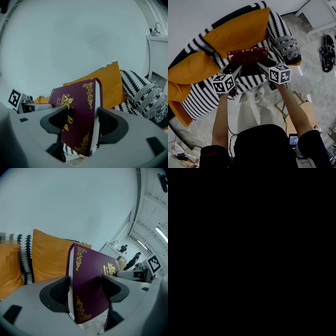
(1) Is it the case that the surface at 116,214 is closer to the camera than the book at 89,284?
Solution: No
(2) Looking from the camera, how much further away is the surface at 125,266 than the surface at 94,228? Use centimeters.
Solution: Estimated 149.5 centimetres.
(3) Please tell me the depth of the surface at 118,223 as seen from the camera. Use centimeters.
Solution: Approximately 91.2 centimetres.
